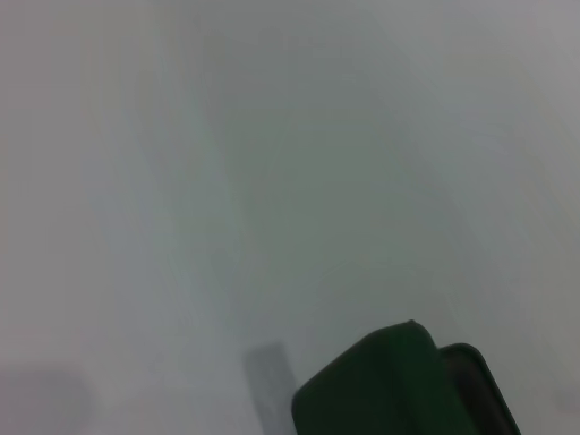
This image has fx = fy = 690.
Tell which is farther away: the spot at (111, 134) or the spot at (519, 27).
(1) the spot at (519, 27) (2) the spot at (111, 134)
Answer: 1
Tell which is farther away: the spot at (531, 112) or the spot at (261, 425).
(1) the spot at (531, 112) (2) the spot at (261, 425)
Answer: 1
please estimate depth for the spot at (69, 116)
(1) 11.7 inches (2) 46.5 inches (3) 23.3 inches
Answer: 1
